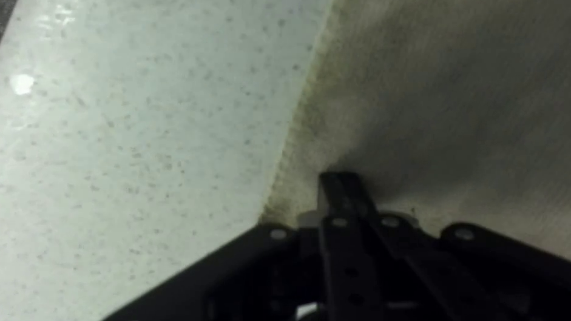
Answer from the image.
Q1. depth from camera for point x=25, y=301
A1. About 20.2 centimeters from the camera.

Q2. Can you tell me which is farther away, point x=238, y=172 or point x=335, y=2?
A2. Point x=238, y=172.

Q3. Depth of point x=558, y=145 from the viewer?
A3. Somewhere near 16.5 centimeters.

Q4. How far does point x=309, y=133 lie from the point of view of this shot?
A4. I'd say 15.9 centimeters.

